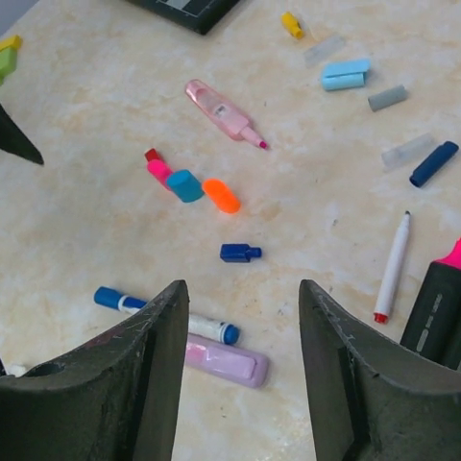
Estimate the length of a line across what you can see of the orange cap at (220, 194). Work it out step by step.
Physical span ≈ 3.7 cm
Endpoints: (207, 179), (235, 211)
Apparent span = √((235 − 207)² + (211 − 179)²) = 43 px
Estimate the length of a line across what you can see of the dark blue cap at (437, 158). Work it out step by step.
Physical span ≈ 4.4 cm
Endpoints: (412, 183), (453, 143)
Apparent span = √((453 − 412)² + (183 − 143)²) = 57 px
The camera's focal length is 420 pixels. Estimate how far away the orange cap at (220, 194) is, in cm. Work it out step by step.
Distance from the camera = focal length × physical span / apparent span = 420 × 3.7 / 43 = 36.1 cm
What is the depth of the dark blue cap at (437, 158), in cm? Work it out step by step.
Distance from the camera = focal length × physical span / apparent span = 420 × 4.4 / 57 = 32.4 cm
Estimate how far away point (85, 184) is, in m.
0.465
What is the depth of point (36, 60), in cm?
63.8
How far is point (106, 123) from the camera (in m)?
0.502
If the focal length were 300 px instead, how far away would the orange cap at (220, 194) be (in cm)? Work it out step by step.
Distance from the camera = focal length × physical span / apparent span = 300 × 3.7 / 43 = 25.8 cm
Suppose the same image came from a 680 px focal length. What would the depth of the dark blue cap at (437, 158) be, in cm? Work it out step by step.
Distance from the camera = focal length × physical span / apparent span = 680 × 4.4 / 57 = 52.5 cm
